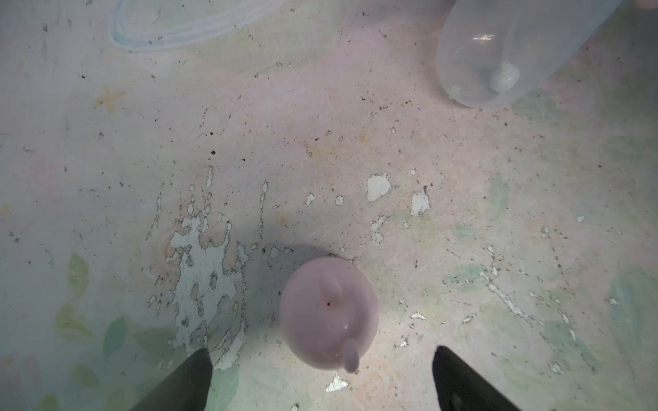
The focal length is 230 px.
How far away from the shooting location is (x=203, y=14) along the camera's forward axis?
19.3cm

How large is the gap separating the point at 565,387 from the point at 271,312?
0.736 feet

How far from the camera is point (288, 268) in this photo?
0.173 m

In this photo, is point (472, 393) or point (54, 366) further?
point (54, 366)

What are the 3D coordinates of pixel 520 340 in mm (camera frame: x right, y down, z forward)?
(149, 84, 172)

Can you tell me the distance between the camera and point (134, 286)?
0.170 m

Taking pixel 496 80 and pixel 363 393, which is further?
pixel 496 80

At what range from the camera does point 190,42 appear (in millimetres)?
190

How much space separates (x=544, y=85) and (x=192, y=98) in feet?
0.950

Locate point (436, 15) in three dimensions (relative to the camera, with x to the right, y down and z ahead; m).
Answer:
(0.097, -0.163, 0.195)

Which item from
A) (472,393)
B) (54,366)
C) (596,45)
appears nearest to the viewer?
(472,393)

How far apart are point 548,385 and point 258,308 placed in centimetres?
22.1

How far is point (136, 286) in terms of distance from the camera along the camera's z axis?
0.558ft

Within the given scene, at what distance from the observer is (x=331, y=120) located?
0.185 meters

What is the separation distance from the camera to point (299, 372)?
0.548ft

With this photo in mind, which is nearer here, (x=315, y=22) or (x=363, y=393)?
(x=363, y=393)

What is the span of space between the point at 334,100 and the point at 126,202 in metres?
0.177

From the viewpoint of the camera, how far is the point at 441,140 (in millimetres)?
185

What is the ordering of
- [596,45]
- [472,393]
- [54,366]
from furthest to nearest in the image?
[596,45] > [54,366] > [472,393]

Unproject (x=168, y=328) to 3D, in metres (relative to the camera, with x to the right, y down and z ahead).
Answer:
(-0.111, 0.074, 0.168)

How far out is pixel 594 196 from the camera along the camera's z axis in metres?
0.183

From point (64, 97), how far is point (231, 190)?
0.501 feet

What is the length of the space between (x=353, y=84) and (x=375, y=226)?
0.110 m
